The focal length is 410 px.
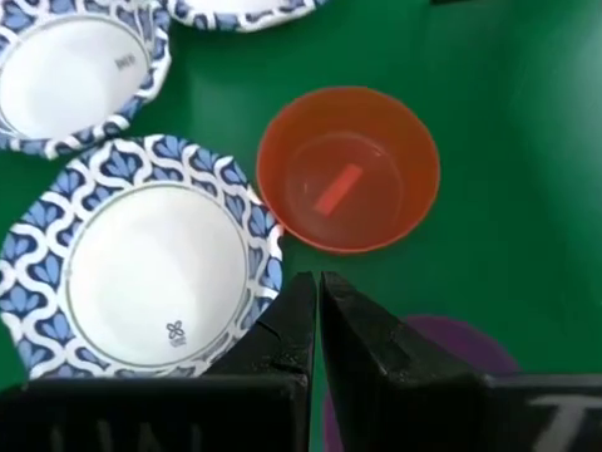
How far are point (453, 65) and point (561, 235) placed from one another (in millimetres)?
165

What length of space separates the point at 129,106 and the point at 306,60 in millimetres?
157

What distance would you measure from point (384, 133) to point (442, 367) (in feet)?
0.906

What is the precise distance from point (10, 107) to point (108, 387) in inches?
16.16

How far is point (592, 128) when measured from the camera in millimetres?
333

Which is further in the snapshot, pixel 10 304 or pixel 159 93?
pixel 159 93

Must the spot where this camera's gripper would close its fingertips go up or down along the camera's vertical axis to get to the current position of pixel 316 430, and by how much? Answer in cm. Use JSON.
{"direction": "down", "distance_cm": 11.8}

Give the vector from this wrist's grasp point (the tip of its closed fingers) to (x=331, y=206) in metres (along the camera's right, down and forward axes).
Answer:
(0.017, -0.034, 0.208)

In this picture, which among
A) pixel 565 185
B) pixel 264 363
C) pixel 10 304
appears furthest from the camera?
pixel 565 185

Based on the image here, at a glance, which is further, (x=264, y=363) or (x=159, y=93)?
(x=159, y=93)

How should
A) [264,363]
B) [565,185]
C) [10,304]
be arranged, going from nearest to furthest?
[264,363], [10,304], [565,185]

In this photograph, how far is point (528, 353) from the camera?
285 millimetres

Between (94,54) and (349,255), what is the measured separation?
0.975 ft

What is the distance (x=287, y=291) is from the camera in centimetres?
9.2

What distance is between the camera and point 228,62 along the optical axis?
365 mm

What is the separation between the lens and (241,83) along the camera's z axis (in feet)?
1.173

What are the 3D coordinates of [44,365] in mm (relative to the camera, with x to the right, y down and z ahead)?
(-156, 85, 241)

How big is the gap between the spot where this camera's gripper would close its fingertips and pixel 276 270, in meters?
0.153

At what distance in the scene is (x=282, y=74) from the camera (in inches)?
14.13

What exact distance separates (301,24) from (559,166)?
0.250m

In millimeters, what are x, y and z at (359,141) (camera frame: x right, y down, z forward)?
(47, -68, 332)

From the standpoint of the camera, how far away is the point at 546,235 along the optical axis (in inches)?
12.15

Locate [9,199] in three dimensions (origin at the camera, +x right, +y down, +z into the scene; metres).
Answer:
(-0.241, -0.022, 0.328)

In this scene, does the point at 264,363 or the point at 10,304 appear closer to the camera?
the point at 264,363

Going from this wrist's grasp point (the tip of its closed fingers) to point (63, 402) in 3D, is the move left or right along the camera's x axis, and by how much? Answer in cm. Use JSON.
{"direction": "left", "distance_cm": 2.7}

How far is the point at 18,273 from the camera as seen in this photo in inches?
10.28

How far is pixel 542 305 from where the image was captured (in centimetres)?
29.4
